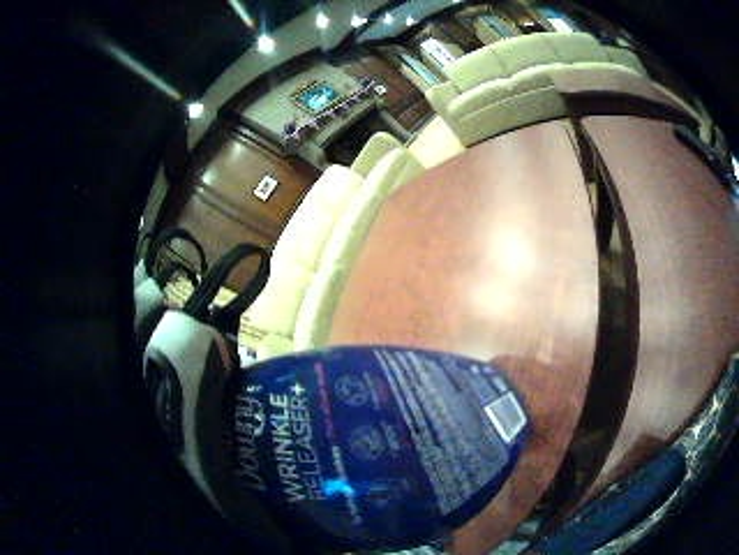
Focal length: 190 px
Determine the distance from the spot at pixel (569, 153) to the spot at pixel (580, 246). (in mm) No need to be exact. Reply in plain English.

Approximately 180 mm.

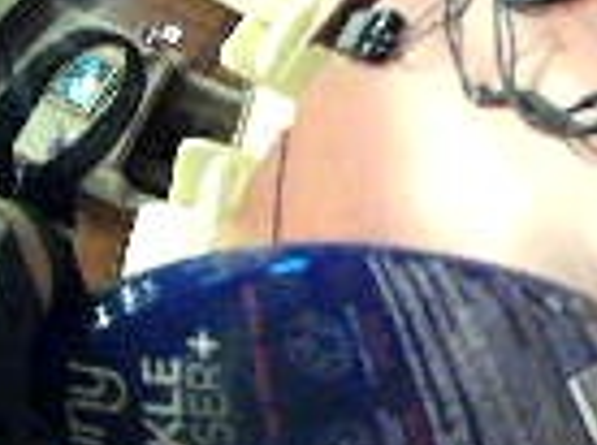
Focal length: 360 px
Determine the distance from the spot at pixel (361, 97) to the spot at pixel (374, 123). (in mm) No need to be exact. Reply in plain English.

Approximately 64 mm.

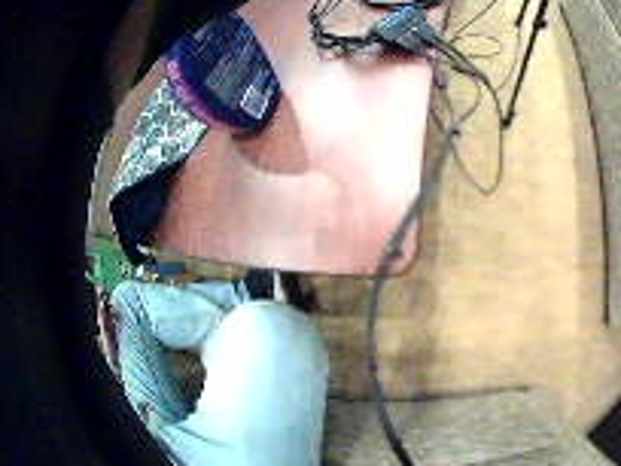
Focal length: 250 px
Determine the distance from the spot at pixel (251, 233) to the spot at pixel (592, 208). (in mm) No need to be exact. Reply in plain English.

Approximately 913 mm.

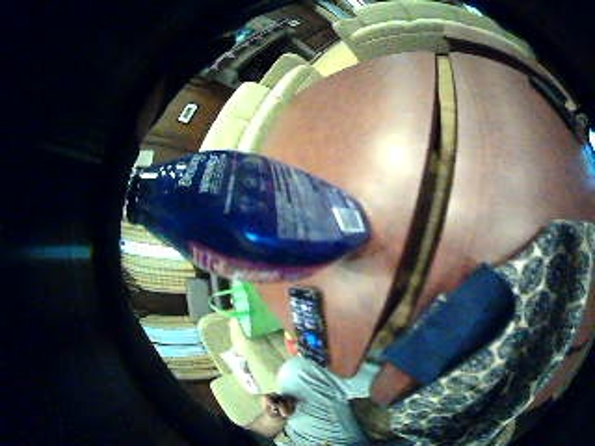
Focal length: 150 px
Determine the distance from the spot at pixel (458, 225) to the spot at pixel (382, 95). (in mm) No need to be exact. Reply in plain English.

Approximately 279 mm.

